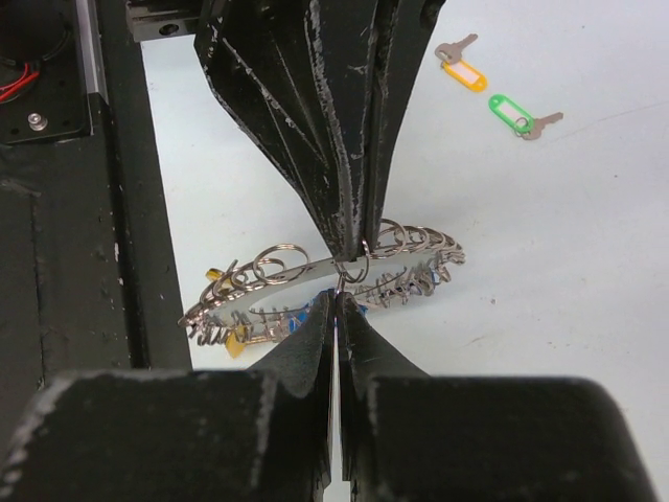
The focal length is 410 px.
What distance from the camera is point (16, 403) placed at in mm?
289

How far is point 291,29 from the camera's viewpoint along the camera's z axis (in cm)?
11.4

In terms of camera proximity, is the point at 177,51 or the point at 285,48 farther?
the point at 177,51

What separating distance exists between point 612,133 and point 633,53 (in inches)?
4.23

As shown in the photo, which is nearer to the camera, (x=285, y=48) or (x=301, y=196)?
(x=285, y=48)

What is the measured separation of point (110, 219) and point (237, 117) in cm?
24.7

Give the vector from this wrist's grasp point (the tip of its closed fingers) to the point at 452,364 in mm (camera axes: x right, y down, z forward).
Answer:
(92, 72, 178)

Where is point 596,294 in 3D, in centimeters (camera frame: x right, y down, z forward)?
(22.5, 3.5, 35.4)

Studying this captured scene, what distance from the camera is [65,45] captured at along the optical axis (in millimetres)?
362

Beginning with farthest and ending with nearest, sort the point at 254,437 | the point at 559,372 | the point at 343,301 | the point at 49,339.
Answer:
the point at 559,372, the point at 49,339, the point at 343,301, the point at 254,437

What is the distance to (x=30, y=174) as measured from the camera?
0.334 m

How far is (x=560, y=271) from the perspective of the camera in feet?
1.173

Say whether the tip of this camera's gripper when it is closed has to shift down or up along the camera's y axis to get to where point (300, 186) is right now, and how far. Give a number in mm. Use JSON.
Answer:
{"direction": "up", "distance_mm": 41}

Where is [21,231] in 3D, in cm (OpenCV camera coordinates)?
(-25.3, -1.8, 32.2)

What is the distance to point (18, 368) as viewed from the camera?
296mm

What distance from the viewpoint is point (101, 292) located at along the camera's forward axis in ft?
1.040

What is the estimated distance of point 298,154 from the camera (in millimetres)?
139

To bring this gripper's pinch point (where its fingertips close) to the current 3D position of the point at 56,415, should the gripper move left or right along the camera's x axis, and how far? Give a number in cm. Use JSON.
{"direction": "left", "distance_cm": 2.1}

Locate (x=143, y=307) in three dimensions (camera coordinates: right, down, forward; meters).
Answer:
(-0.156, 0.043, 0.325)

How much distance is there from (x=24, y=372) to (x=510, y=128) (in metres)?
0.458

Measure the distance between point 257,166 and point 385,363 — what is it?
12.02 inches

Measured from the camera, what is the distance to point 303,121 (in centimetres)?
12.7

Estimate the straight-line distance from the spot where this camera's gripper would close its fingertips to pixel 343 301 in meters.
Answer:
0.021

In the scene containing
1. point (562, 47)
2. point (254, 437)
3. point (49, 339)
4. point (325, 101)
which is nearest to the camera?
point (254, 437)

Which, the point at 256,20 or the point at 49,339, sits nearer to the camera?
the point at 256,20

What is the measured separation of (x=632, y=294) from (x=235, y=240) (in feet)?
1.146

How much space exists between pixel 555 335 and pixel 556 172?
154 mm
